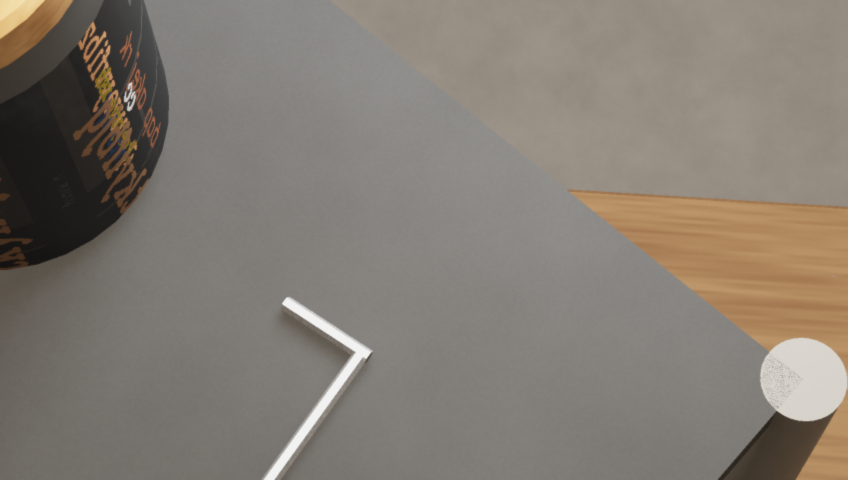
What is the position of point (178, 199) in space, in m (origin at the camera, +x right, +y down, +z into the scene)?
(-0.060, -0.010, 0.524)

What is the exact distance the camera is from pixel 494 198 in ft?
1.716

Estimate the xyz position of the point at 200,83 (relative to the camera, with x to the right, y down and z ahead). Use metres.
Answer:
(-0.055, -0.039, 0.535)

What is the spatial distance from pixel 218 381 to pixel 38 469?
46mm

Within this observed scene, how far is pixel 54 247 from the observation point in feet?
1.662

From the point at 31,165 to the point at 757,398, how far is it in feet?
0.576

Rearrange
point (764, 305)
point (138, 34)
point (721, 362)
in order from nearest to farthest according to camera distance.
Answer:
point (138, 34) → point (721, 362) → point (764, 305)

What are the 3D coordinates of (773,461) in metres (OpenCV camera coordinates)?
(0.087, 0.055, 0.538)

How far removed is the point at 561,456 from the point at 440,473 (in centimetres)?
2.8

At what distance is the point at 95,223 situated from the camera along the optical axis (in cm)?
50.8

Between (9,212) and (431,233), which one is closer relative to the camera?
(9,212)

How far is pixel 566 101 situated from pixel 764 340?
1034mm

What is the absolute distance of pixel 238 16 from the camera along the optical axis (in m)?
0.541

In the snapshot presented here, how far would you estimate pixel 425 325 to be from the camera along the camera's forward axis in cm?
51.2

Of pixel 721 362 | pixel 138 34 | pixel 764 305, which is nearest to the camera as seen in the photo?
pixel 138 34

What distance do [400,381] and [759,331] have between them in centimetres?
51.8

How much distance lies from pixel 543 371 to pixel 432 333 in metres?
0.028

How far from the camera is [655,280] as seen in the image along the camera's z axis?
515 millimetres

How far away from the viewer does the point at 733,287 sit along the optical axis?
3.304ft

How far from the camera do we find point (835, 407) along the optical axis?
0.503m

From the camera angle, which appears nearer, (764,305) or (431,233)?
(431,233)

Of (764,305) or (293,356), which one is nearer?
(293,356)

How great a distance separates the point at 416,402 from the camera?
50.5cm
